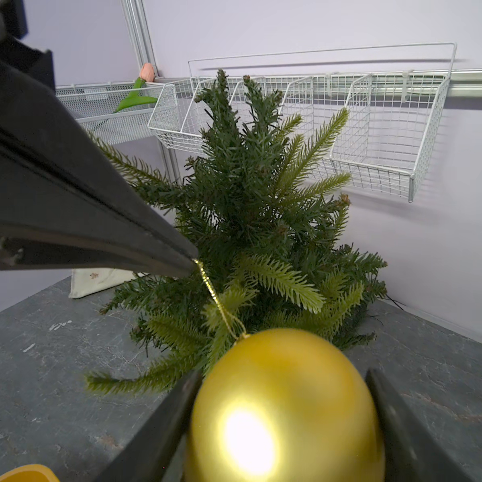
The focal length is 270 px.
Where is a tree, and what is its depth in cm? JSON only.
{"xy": [294, 215], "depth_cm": 23.4}
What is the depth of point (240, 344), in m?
0.09
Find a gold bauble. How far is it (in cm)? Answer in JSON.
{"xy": [286, 422], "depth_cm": 6.6}
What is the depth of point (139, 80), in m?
0.71
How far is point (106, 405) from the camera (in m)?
0.41
